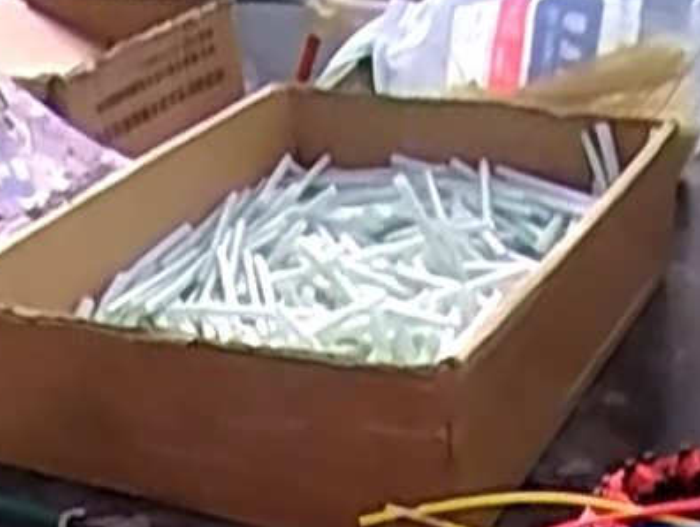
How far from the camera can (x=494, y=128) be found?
814mm

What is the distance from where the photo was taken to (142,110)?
1.68 m

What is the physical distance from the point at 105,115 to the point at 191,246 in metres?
0.92

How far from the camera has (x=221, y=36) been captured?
1741 mm

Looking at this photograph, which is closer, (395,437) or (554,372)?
(395,437)

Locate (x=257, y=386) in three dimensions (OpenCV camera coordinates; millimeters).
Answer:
(-35, 46, 521)

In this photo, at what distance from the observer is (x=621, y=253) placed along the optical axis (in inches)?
25.97

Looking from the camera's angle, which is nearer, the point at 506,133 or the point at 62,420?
the point at 62,420

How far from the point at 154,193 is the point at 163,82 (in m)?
0.98

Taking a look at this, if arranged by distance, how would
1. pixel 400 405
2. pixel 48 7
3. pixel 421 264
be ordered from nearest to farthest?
1. pixel 400 405
2. pixel 421 264
3. pixel 48 7

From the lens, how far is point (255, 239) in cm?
74.1

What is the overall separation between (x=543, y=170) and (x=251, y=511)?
0.32m

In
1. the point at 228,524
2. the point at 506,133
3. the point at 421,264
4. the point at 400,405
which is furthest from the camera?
the point at 506,133

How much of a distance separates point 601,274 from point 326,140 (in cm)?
23.7

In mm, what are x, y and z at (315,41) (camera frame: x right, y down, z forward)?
(-48, -303, 1934)

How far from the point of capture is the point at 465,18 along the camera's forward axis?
84.8cm

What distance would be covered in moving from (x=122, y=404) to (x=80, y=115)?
1.06 meters

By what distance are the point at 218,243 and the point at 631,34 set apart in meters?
0.29

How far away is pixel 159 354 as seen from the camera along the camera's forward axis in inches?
21.49

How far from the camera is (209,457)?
56.5 centimetres

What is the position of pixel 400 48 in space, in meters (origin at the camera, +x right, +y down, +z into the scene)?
(0.028, -0.122, 0.810)

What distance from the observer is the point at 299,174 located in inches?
31.77

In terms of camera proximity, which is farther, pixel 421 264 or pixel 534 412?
pixel 421 264
